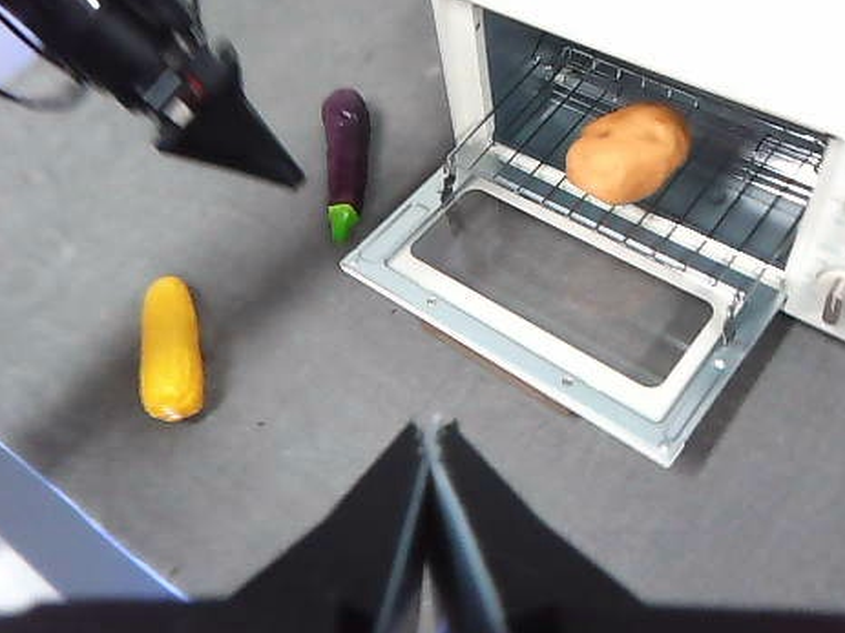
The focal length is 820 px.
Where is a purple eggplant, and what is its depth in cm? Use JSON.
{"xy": [345, 114], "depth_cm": 75.4}
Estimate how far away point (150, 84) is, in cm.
43.5
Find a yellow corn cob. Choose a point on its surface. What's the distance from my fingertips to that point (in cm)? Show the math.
Where the fingertips would meet: at (442, 481), depth ≈ 12.3 cm
Yellow corn cob: at (168, 382), depth ≈ 61.2 cm
Ahead = object depth - fingertip depth = 61.2 - 12.3 = 48.9 cm
Right of the fingertips ≈ -20.0 cm
Down from the fingertips ≈ 4.4 cm
Total distance = sqrt(ahead^2 + right^2 + down^2) = sqrt(48.9^2 + (-20.0)^2 + 4.4^2) = 53.0 cm
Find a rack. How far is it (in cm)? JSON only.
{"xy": [719, 223], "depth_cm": 59.0}
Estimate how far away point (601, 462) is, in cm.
57.7
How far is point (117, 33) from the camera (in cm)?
41.8
